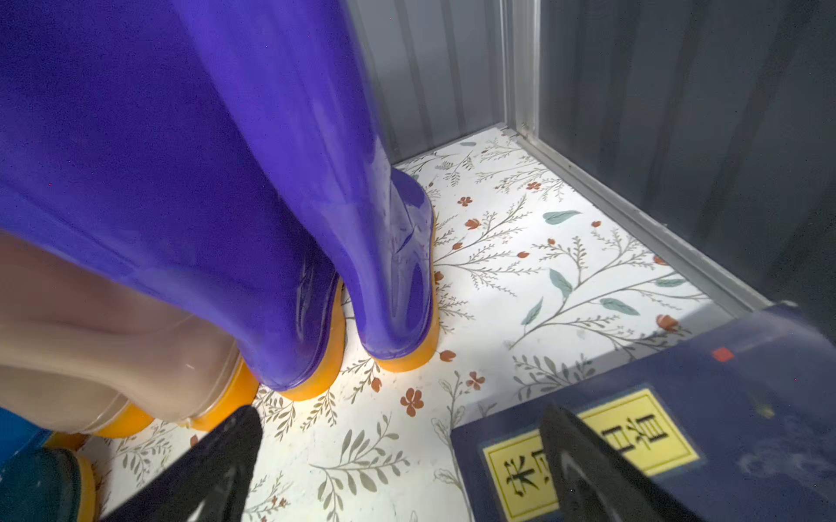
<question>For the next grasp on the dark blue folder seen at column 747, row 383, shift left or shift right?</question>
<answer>Right</answer>
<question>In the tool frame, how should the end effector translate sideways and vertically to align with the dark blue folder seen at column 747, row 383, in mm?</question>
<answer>167 millimeters right, 29 millimeters down</answer>
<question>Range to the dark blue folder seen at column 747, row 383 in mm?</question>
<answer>144 millimeters</answer>
